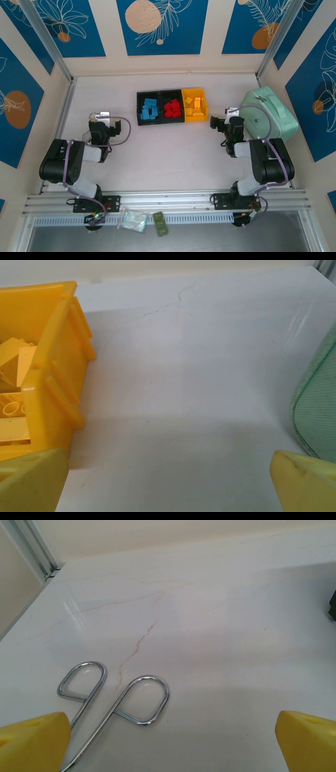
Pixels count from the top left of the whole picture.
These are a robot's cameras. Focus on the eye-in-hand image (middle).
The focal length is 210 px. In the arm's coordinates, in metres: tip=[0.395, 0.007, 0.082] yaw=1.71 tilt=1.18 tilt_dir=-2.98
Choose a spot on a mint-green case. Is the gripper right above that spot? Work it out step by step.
Mint-green case: pixel (315, 407)
Where the gripper would land: (175, 496)
Gap right in the image ≈ 0.099 m
Gap up in the image ≈ 0.045 m
Image right, in the arm's axes = (cos(yaw), sin(yaw)) = (cos(1.71), sin(1.71)) = (-0.139, 0.990)
Image up, in the arm's axes = (-sin(yaw), cos(yaw)) = (-0.990, -0.139)
Move = gap right × image right + gap up × image up = 0.099 × (-0.139, 0.990) + 0.045 × (-0.990, -0.139) = (-0.058, 0.092) m
New position = tip + move = (0.395, 0.007) + (-0.058, 0.092) = (0.337, 0.099) m
Distance to move = √((-0.058)² + 0.092²) = 0.109 m
Lined up (within 0.02 m)? 0.109 ≥ 0.02, so no
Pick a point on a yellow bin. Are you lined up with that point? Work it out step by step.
Yellow bin: pixel (57, 365)
Where the gripper would land: (175, 496)
Gap right in the image ≈ -0.081 m
Gap up in the image ≈ 0.071 m
Image right, in the arm's axes = (cos(yaw), sin(yaw)) = (cos(1.71), sin(1.71)) = (-0.139, 0.990)
Image up, in the arm's axes = (-sin(yaw), cos(yaw)) = (-0.990, -0.139)
Move = gap right × image right + gap up × image up = -0.081 × (-0.139, 0.990) + 0.071 × (-0.990, -0.139) = (-0.059, -0.090) m
New position = tip + move = (0.395, 0.007) + (-0.059, -0.090) = (0.336, -0.083) m
Distance to move = √((-0.059)² + (-0.090)²) = 0.108 m
Lined up (within 0.02 m)? 0.108 ≥ 0.02, so no
